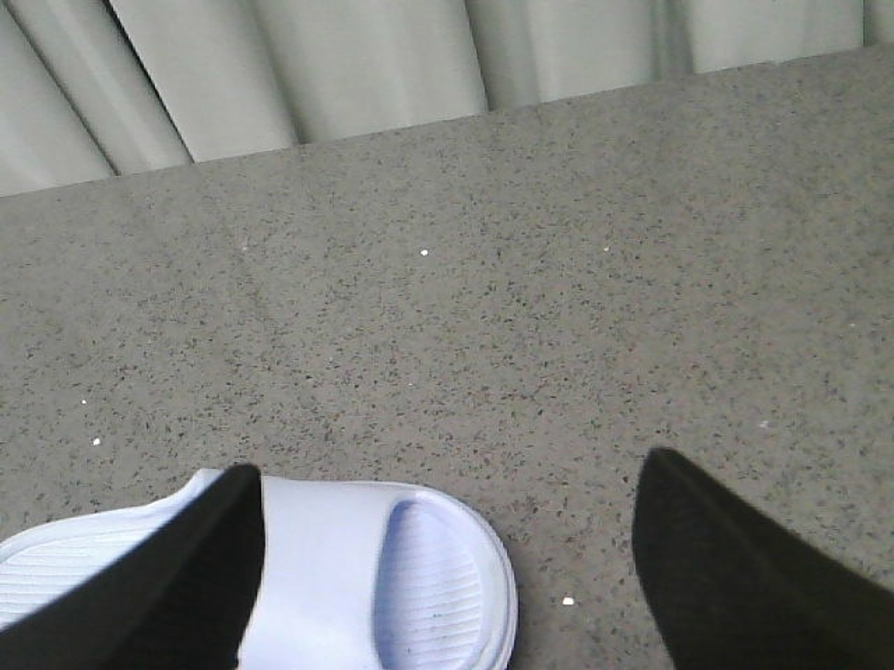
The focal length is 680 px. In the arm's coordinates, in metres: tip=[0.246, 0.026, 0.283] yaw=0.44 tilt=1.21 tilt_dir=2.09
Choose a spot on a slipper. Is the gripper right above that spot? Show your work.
Slipper: pixel (386, 575)
Going straight down, the gripper lands: below the picture
Gap right in the picture ≈ -0.056 m
Gap up in the picture ≈ 0.066 m
Picture right, in the arm's axes = (cos(yaw), sin(yaw)) = (cos(0.44), sin(0.44)) = (0.905, 0.426)
Picture up, in the arm's axes = (-sin(yaw), cos(yaw)) = (-0.426, 0.905)
Move = gap right · picture right + gap up · picture up = -0.056 · (0.905, 0.426) + 0.066 · (-0.426, 0.905) = (-0.079, 0.036) m
Goal = tip + move = (0.246, 0.026) + (-0.079, 0.036) = (0.167, 0.062) m
Distance to move = √((-0.079)² + 0.036²) = 0.087 m
Lined up (within 0.02 m)? 0.087 ≥ 0.02, so no
